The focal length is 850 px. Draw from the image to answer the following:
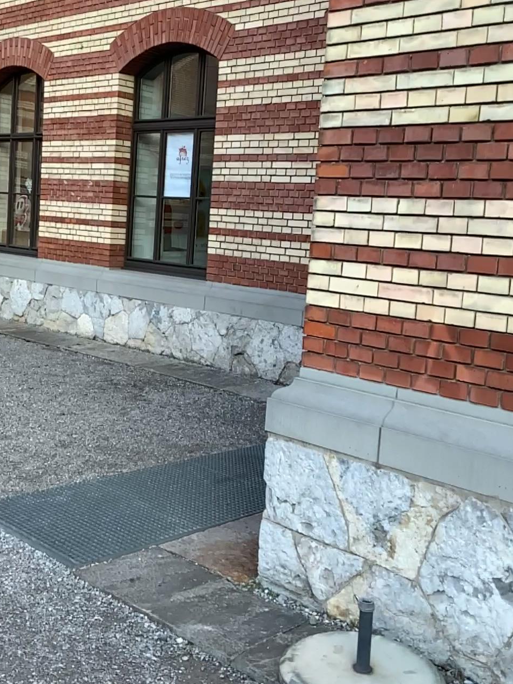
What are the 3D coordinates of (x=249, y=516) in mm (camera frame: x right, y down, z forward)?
(-42, 980, 4855)

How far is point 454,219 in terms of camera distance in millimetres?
3296

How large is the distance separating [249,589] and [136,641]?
0.63 m

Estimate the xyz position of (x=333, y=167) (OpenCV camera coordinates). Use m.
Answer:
(0.34, -0.77, 3.71)

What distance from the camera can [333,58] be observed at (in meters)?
3.70

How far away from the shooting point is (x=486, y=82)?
3.18m

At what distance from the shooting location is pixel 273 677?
321cm

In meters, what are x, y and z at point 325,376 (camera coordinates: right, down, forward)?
(0.30, 0.15, 3.76)

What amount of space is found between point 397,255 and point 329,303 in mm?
398

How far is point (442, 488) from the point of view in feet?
10.8

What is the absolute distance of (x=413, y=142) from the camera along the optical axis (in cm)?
341

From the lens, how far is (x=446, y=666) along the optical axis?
330cm

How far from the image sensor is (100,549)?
167 inches

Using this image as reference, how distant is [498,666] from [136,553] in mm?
1788

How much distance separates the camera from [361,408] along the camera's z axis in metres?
3.58
